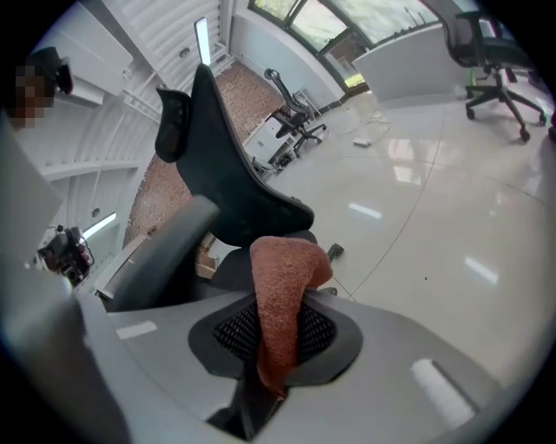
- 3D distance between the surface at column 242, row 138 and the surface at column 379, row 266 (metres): 3.420
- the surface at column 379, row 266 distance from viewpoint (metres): 0.456
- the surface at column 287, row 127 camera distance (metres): 1.568
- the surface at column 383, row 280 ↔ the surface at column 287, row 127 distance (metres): 1.962
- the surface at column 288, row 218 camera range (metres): 0.316
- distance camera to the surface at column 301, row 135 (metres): 1.799
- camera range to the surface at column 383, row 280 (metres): 0.414
